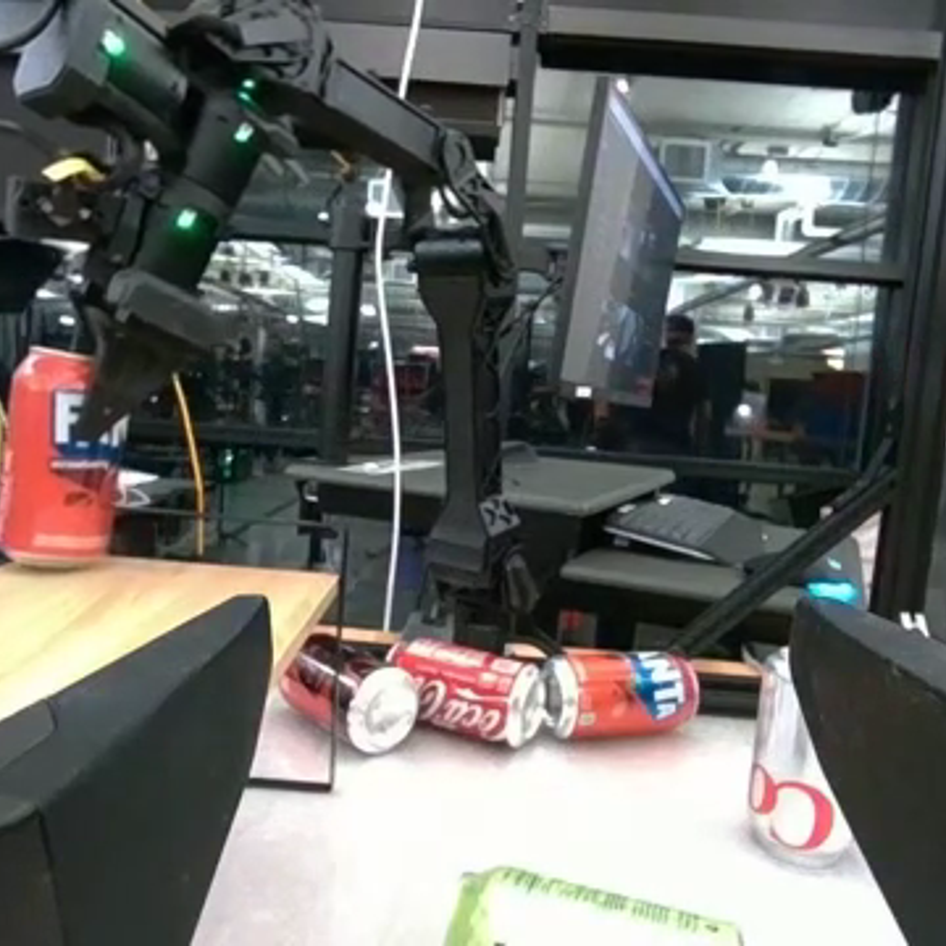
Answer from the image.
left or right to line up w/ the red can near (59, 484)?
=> Left
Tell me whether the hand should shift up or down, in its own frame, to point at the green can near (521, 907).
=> Down
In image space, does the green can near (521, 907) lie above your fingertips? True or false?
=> False
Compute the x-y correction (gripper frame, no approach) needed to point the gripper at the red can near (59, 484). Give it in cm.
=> 23.2 centimetres left / 11.0 centimetres down
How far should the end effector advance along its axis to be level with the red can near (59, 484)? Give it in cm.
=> 35.4 centimetres
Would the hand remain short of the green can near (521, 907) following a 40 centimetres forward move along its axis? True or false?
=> False
